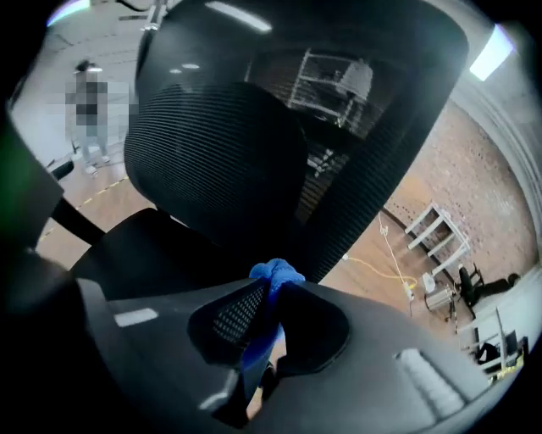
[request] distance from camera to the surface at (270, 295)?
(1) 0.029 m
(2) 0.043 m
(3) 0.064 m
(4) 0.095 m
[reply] 4
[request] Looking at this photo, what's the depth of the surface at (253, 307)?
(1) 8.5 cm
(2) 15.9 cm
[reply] 1
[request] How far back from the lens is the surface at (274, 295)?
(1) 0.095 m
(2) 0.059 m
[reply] 1
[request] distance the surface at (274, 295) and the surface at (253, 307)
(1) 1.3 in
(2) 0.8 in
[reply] 2
